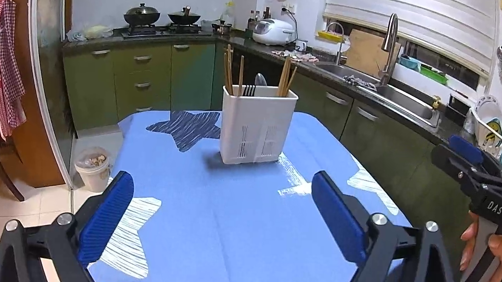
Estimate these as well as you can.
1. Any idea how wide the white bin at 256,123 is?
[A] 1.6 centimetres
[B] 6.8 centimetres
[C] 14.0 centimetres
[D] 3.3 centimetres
[C]
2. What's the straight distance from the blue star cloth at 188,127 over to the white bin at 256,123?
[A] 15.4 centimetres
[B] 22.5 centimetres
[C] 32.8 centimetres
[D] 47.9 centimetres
[B]
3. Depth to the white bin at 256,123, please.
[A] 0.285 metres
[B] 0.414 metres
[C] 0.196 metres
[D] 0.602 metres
[B]
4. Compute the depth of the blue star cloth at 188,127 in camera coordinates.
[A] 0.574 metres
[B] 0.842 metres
[A]
